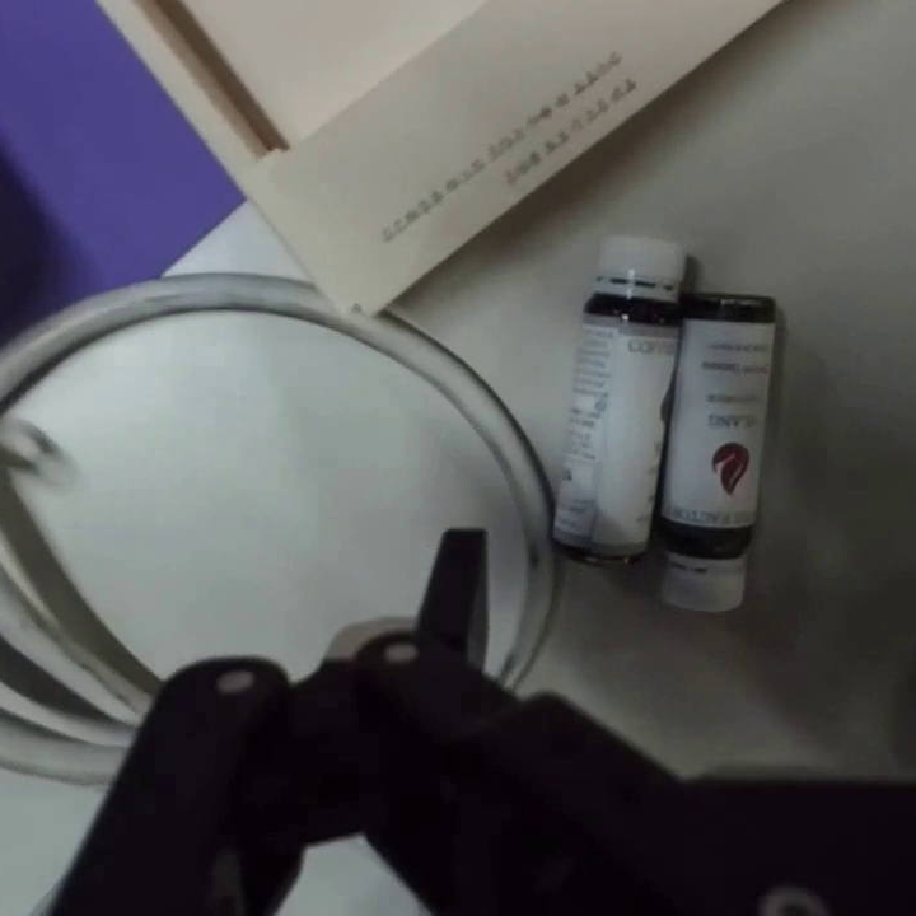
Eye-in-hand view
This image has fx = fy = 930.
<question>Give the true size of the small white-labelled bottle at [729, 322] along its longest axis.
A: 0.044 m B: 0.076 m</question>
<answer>B</answer>
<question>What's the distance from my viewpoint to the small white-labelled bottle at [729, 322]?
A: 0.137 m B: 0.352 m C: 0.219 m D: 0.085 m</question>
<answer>C</answer>
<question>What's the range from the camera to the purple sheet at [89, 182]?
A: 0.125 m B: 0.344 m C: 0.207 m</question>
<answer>C</answer>
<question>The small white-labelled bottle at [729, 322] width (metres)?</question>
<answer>0.023 m</answer>
